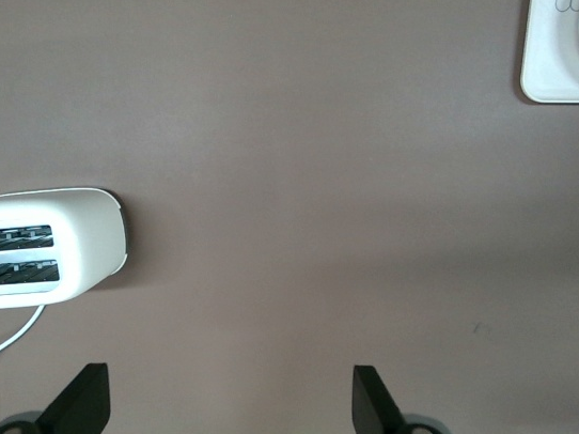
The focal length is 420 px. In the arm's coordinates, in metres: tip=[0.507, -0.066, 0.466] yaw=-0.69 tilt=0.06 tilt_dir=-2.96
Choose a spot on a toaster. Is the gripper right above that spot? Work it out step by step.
Toaster: at (19, 248)
Where the gripper would land: (261, 233)
Error right in the picture: about -0.285 m
Error up in the picture: about 0.007 m (measured parallel to the ground, though from here the point appears below the landing spot)
Picture right, in the arm's axes = (cos(yaw), sin(yaw)) = (cos(-0.69), sin(-0.69)) = (0.771, -0.637)
Picture up, in the arm's axes = (-sin(yaw), cos(yaw)) = (0.637, 0.771)
Move = error right * picture right + error up * picture up = -0.285 * (0.771, -0.637) + 0.007 * (0.637, 0.771) = (-0.215, 0.187) m
Goal = tip + move = (0.507, -0.066) + (-0.215, 0.187) = (0.292, 0.121) m
Length of the move = sqrt((-0.215)^2 + 0.187^2) = 0.285 m
Lined up (within 0.02 m)? 0.285 >= 0.02, so no
